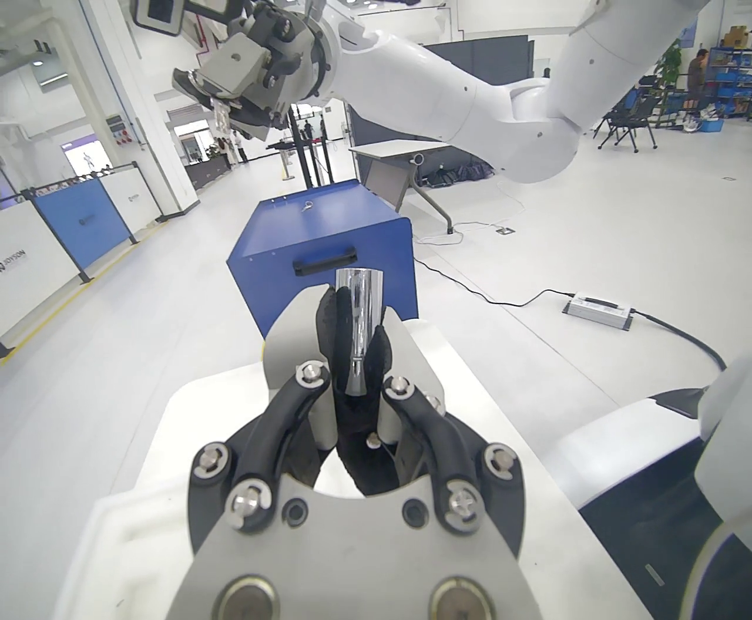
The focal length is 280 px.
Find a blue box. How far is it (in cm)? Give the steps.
Pixel: (294, 244)
Edge pixels: (230, 268), (412, 245)
Apparent size = √((412 - 230)² + (268 - 245)²) = 183 px
Real size ≈ 40.1 cm
Depth = focal length · real size / apparent size = 280 · 40.1 / 183 = 61.4 cm
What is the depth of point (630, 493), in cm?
54.4
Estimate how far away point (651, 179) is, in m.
2.72
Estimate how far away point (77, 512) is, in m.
1.02
